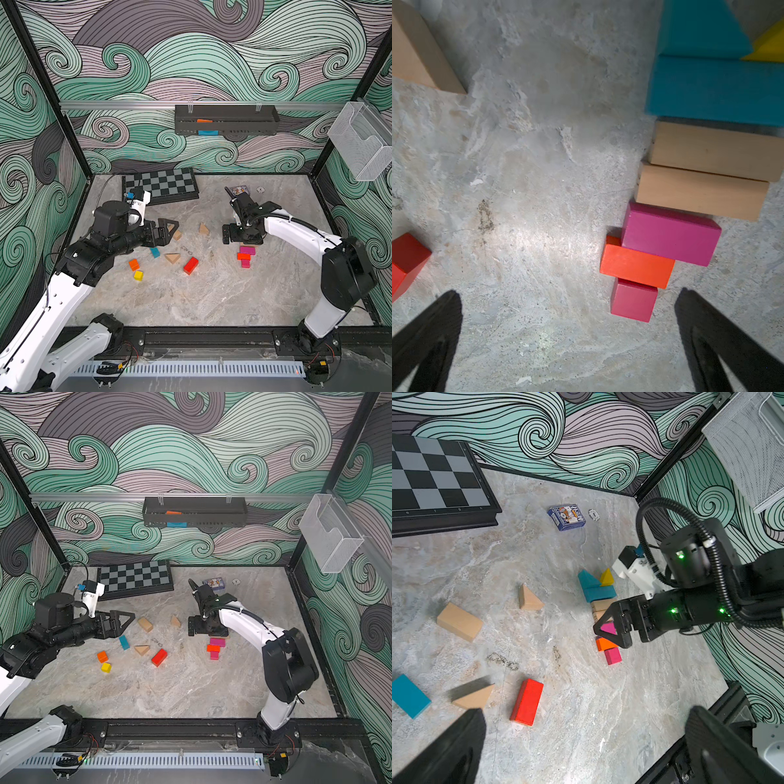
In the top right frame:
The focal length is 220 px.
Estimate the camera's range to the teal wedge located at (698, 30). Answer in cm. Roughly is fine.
12

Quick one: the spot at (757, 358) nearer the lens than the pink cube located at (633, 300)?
Yes

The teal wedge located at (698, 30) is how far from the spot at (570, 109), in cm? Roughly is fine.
8

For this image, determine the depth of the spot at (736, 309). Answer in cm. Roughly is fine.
19

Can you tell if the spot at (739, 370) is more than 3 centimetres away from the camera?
Yes

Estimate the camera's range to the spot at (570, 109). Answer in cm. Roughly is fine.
15

